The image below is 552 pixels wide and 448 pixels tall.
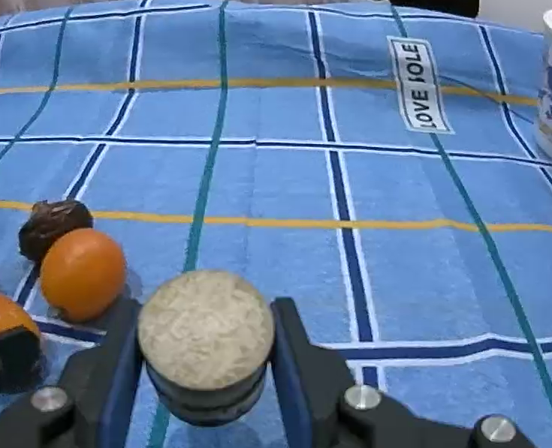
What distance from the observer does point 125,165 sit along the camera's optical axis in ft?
0.910

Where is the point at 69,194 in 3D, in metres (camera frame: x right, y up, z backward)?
(-0.122, 0.017, -0.253)

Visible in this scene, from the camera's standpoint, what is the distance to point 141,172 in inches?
10.67

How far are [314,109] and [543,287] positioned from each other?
20.5cm

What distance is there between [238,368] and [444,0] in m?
2.049

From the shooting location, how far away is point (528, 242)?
0.227 meters

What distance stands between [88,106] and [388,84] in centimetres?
24.1

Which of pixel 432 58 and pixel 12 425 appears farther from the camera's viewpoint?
pixel 432 58

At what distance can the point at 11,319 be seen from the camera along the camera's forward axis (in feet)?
0.497

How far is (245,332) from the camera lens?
0.107 metres

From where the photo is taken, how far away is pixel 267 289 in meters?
0.202

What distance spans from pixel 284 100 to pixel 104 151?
0.139 metres

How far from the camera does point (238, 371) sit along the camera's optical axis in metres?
0.101

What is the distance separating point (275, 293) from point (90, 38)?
1.012 ft

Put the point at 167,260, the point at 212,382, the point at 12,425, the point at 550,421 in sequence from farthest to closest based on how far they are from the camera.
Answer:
the point at 167,260 > the point at 550,421 > the point at 212,382 > the point at 12,425

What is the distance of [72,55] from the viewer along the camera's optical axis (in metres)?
0.368

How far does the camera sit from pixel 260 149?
29.3cm

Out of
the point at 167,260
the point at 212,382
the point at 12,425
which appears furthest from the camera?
the point at 167,260

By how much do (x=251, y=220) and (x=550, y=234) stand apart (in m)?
0.173

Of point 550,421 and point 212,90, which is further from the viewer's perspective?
point 212,90

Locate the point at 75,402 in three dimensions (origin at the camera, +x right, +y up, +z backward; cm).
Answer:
(-3.5, -3.4, -7.4)

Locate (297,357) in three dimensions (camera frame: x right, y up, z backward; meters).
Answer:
(0.005, -0.028, -0.095)

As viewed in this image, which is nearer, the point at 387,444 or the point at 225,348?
the point at 387,444
